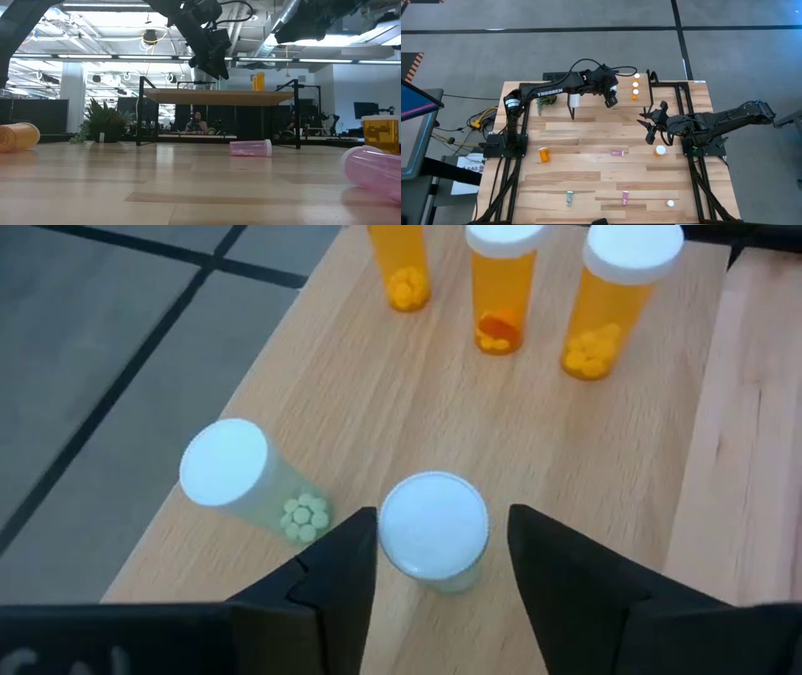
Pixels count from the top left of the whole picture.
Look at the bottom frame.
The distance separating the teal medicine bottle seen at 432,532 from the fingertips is 1.7 cm.
